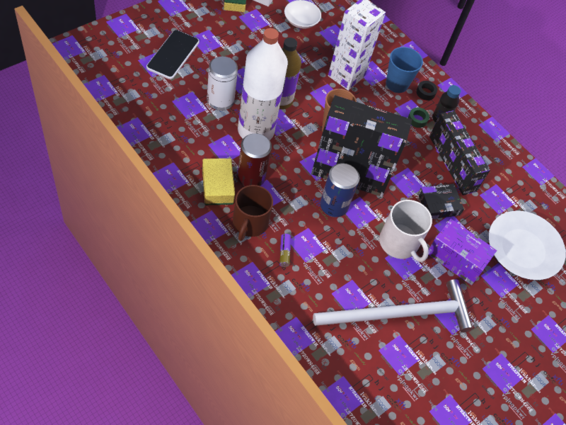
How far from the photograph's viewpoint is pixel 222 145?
5.643 feet

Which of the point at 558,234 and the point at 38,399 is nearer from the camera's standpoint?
the point at 558,234

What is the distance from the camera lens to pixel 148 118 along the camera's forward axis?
1.734 meters

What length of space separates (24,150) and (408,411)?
1.773 metres

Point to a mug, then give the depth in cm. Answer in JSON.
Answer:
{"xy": [409, 223], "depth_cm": 164.9}

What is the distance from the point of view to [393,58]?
1850 millimetres

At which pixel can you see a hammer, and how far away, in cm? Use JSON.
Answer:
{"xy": [405, 311], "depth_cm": 152.6}

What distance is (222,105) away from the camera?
69.11 inches

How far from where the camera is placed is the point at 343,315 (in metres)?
1.501

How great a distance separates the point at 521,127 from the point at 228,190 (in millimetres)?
1789

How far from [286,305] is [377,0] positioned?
213.6 centimetres

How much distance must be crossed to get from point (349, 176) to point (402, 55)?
0.457 m

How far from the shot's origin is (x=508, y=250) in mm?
1663

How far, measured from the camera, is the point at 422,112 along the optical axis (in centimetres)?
183.6

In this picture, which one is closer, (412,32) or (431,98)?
(431,98)

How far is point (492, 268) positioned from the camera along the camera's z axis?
1.637 m

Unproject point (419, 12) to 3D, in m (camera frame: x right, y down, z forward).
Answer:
(0.603, -0.886, 3.282)

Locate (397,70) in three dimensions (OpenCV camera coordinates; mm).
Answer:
(278, -346, 1804)
